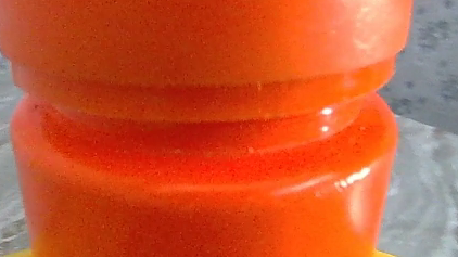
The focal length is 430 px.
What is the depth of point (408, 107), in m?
0.654
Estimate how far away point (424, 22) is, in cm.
58.3
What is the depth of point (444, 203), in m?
0.467
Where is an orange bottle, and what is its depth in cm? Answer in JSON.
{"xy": [203, 31], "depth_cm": 4.0}
